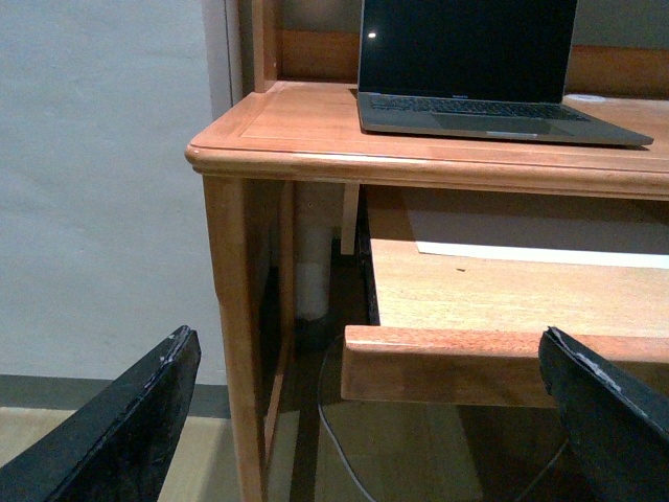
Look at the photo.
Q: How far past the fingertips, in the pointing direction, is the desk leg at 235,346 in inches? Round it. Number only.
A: 12
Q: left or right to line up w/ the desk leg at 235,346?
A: left
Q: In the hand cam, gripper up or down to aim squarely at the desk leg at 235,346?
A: down
